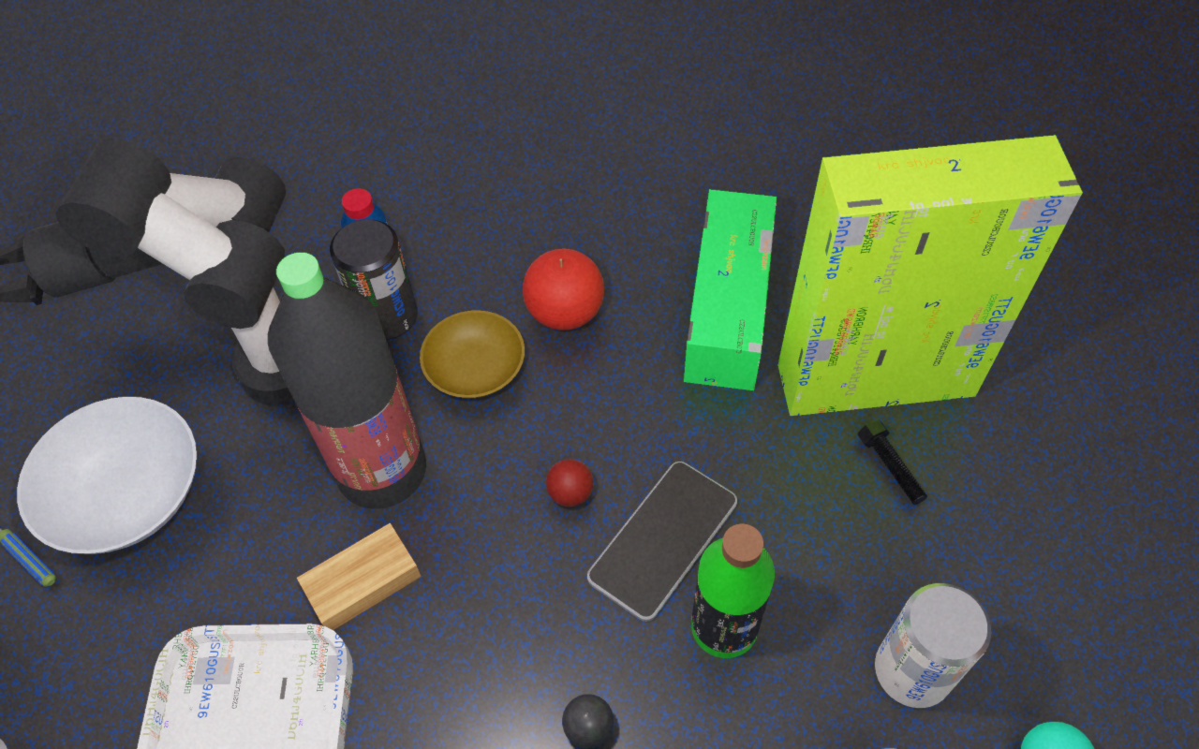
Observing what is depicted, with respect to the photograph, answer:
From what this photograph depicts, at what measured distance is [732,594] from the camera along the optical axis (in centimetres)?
81.7

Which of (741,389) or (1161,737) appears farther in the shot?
(741,389)

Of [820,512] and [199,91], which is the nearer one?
[820,512]

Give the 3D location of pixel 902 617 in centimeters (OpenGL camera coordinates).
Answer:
(23.5, -18.8, -82.7)

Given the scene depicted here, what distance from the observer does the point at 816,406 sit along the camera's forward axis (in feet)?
3.435

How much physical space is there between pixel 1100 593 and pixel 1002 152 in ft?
1.340

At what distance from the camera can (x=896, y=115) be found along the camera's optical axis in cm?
127.7

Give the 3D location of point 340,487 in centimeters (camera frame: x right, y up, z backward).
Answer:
(-24.3, -10.6, -100.3)

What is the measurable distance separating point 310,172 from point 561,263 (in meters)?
0.375

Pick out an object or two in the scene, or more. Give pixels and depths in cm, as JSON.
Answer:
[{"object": "bowl", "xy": [472, 354], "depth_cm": 110.2}, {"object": "box", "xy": [919, 270], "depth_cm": 87.4}]

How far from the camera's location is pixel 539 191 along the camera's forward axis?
1.225 m

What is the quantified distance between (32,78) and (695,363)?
0.936 m

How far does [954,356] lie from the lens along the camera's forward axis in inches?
39.17

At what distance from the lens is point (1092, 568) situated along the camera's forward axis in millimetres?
965

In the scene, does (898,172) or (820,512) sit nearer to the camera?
(898,172)

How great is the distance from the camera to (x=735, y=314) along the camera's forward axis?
3.412 feet

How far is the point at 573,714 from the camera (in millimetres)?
866

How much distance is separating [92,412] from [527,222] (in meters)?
0.489
